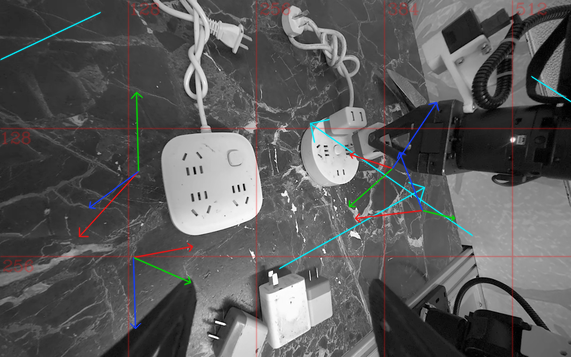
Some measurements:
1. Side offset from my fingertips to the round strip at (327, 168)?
right: 6.8 cm
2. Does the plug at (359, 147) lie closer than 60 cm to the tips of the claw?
yep
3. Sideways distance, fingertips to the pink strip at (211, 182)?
left: 7.4 cm
